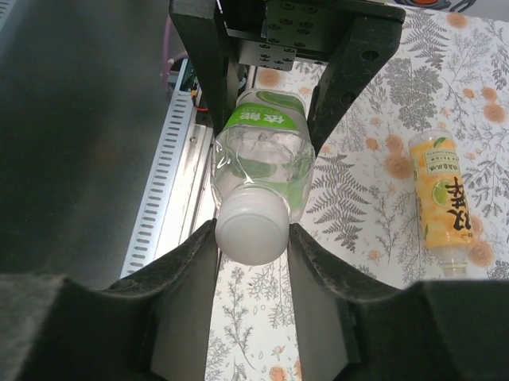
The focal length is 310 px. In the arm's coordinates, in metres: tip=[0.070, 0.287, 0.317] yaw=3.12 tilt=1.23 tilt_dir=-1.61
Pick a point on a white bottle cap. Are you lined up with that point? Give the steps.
White bottle cap: at (251, 230)
Spot straight below the gripper: (252, 229)
Gap right in the image: about -0.001 m
Gap up in the image: about -0.005 m
Image right, in the arm's axes = (cos(yaw), sin(yaw)) = (cos(3.12), sin(3.12)) = (-1.000, 0.022)
Image up, in the arm's axes = (-sin(yaw), cos(yaw)) = (-0.022, -1.000)
Move = gap right * image right + gap up * image up = -0.001 * (-1.000, 0.022) + (-0.005) * (-0.022, -1.000) = (0.001, 0.005) m
Goal = tip + move = (0.070, 0.287) + (0.001, 0.005) = (0.071, 0.292) m
Length of the move = sqrt(0.001^2 + 0.005^2) = 0.005 m
Lined up (within 0.02 m)? 0.005 < 0.02, so yes
